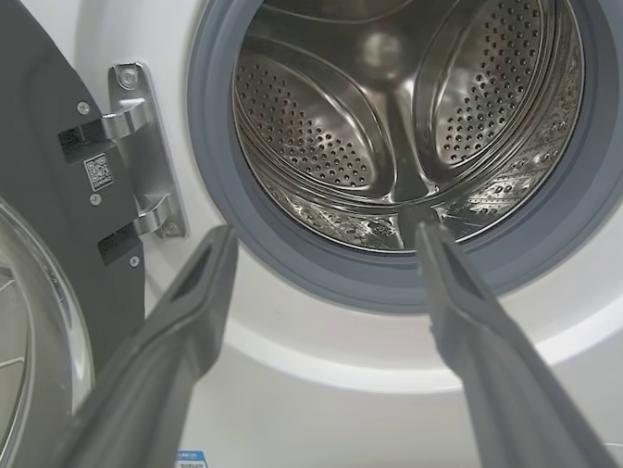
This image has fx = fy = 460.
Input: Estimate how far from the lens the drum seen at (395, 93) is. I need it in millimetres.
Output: Approximately 712 millimetres.
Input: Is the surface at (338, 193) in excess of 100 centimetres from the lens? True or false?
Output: False
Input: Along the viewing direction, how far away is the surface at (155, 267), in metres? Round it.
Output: 0.41 metres from the camera.
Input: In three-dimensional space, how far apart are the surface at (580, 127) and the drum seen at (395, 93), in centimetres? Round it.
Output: 37 centimetres
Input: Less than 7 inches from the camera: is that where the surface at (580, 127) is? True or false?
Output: False
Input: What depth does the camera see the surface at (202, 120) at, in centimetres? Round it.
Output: That's 35 centimetres.
